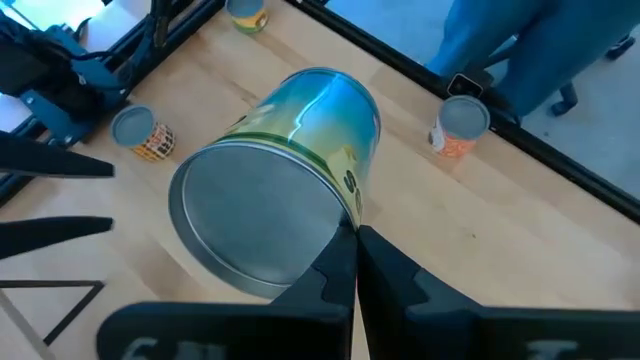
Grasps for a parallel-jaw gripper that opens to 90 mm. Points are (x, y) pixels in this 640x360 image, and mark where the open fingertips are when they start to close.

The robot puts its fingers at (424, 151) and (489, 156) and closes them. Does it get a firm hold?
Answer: No

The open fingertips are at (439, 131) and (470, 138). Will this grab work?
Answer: No

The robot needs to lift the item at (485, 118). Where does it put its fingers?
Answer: [[429, 113], [485, 144]]

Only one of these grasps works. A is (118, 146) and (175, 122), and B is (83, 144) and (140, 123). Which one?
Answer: A

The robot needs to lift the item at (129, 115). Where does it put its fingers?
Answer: [[125, 157], [167, 114]]

